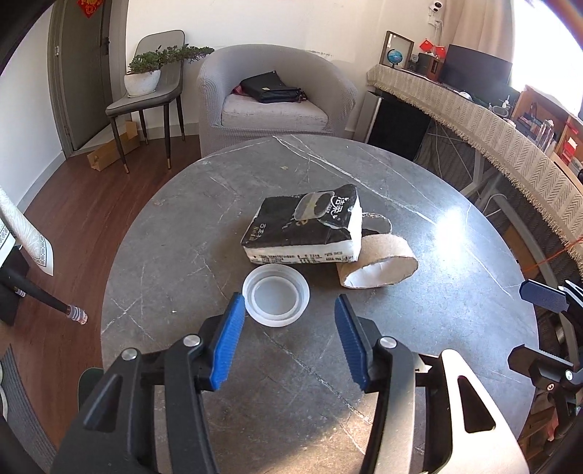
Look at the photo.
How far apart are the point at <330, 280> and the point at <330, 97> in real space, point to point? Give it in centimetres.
102.1 centimetres
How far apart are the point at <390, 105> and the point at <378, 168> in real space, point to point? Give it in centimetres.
127.3 centimetres
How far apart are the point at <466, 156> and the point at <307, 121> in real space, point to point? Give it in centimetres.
104.5 centimetres
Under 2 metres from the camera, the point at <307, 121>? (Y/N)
Y
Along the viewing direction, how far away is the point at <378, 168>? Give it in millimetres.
283 millimetres
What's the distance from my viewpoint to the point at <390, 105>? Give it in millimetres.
1142 millimetres
